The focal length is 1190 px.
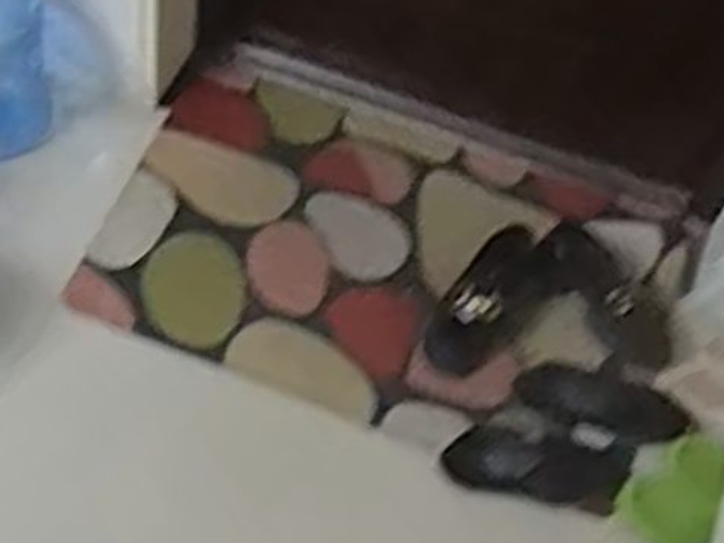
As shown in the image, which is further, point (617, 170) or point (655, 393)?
point (617, 170)

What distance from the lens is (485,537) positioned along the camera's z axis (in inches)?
64.54

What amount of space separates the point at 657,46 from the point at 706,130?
0.471 ft

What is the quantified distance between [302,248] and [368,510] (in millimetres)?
396

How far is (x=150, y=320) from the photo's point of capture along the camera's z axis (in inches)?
66.31

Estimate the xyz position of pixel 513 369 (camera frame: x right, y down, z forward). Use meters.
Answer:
(0.202, 0.135, 1.677)

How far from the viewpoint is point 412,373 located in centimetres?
170.4

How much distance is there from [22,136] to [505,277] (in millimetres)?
793

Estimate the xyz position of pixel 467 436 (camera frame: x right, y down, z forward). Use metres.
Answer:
(0.139, 0.222, 1.635)

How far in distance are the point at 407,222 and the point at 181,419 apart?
1.463 feet

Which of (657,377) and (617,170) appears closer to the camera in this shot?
(657,377)

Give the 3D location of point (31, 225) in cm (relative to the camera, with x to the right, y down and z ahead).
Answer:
(-55.4, -7.9, 195.3)

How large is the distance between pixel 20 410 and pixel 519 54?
948 mm

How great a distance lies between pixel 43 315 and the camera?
166.7 centimetres

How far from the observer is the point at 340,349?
5.625 feet

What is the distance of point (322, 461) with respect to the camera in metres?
1.681

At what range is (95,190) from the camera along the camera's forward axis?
2.007 metres

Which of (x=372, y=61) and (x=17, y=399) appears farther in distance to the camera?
(x=372, y=61)

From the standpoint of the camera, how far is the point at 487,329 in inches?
67.81

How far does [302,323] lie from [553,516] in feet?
1.407

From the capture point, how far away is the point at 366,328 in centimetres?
174.6
